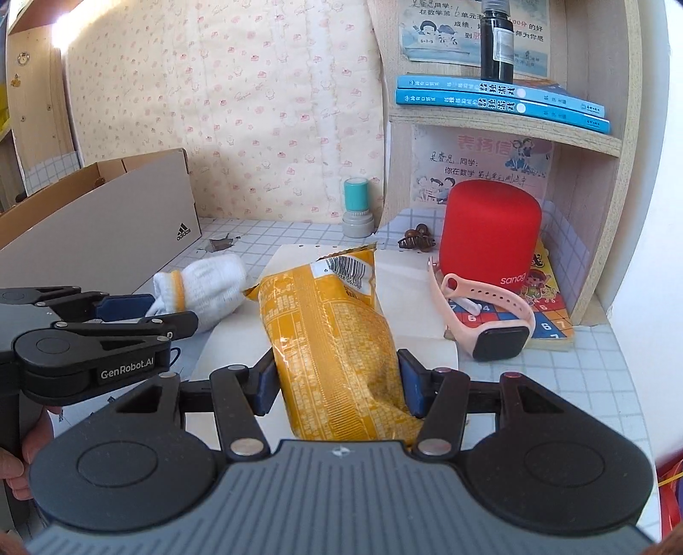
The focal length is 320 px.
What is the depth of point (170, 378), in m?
0.082
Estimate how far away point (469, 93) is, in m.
0.156
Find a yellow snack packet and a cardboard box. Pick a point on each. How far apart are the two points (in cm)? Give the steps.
Yellow snack packet: at (328, 332), depth ≈ 12.1 cm
Cardboard box: at (110, 224), depth ≈ 24.3 cm
Gap in the image plane ≈ 22.9 cm
Depth gap = 24.3 - 12.1 = 12.2 cm
Distance = √(gap in the image plane² + depth gap²) = √(22.9² + 12.2²) = 25.9 cm
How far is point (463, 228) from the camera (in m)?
0.216
